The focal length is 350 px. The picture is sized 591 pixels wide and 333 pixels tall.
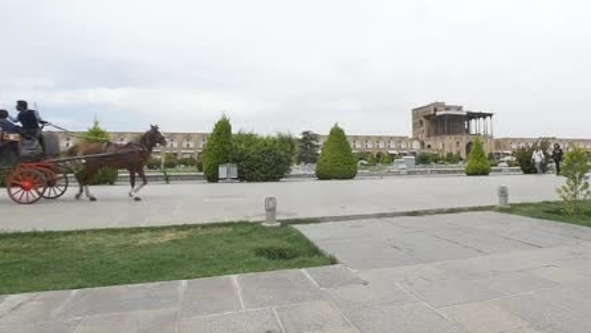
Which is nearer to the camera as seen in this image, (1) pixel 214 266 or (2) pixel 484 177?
(1) pixel 214 266

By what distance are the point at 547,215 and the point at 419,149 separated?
223ft

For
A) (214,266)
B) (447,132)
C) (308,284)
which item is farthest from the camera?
(447,132)

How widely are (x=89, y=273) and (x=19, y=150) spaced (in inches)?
262

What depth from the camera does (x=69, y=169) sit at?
10.1 meters

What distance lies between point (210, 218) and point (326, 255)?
3165 mm

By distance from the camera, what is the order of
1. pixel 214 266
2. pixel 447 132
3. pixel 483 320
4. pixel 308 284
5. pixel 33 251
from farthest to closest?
1. pixel 447 132
2. pixel 33 251
3. pixel 214 266
4. pixel 308 284
5. pixel 483 320

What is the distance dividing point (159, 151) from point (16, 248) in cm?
6690

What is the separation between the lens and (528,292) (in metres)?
3.10

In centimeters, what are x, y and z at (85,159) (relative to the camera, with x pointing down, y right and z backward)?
(-19, -542, -958)

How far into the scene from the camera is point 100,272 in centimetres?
395

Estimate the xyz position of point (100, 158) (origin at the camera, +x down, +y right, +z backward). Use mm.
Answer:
(-231, -5106, -9667)

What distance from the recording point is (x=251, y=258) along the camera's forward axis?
14.4ft

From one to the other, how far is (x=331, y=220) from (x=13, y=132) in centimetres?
775

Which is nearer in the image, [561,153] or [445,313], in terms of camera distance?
[445,313]

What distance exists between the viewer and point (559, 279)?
11.2 ft

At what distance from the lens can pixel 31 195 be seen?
10.2 m

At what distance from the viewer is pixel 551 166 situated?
990 inches

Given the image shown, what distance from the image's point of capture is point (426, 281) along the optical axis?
3.46m

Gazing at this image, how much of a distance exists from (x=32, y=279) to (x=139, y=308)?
5.18ft

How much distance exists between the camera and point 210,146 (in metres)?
16.9

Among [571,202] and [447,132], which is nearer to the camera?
[571,202]

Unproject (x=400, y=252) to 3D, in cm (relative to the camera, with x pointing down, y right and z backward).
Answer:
(111, 138, -455)
